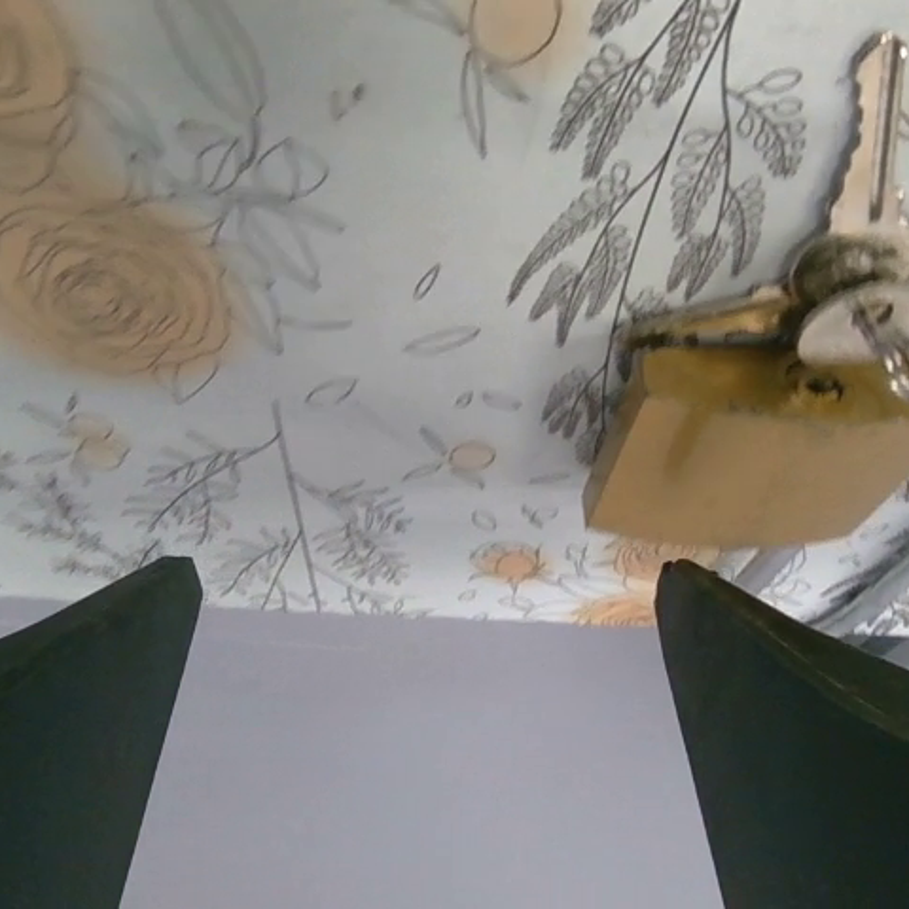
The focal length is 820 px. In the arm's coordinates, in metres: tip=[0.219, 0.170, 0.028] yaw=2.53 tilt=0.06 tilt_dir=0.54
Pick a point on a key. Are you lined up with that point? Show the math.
Key: at (873, 247)
Where the gripper would land: (432, 447)
Gap right in the image ≈ 0.067 m
Gap up in the image ≈ 0.053 m
Image right, in the arm's axes = (cos(yaw), sin(yaw)) = (cos(2.53), sin(2.53)) = (-0.819, 0.574)
Image up, in the arm's axes = (-sin(yaw), cos(yaw)) = (-0.574, -0.819)
Move = gap right · image right + gap up · image up = 0.067 · (-0.819, 0.574) + 0.053 · (-0.574, -0.819) = (-0.085, -0.005) m
Target = tip + move = (0.219, 0.170) + (-0.085, -0.005) = (0.134, 0.165) m
Distance to move = √((-0.085)² + (-0.005)²) = 0.085 m
Lined up (within 0.02 m)? 0.085 ≥ 0.02, so no
